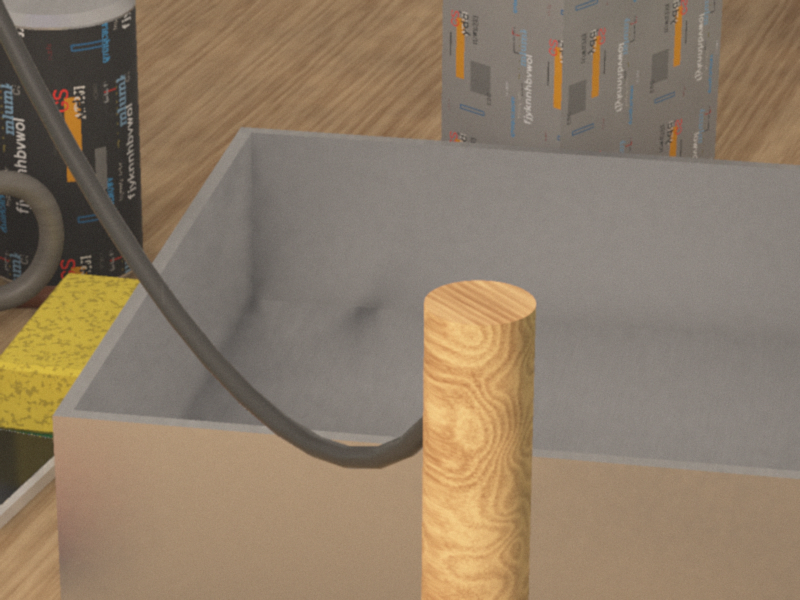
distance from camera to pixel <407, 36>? About 157.2 cm
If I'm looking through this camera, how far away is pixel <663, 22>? About 126.9 cm
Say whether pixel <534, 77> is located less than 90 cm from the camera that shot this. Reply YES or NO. NO
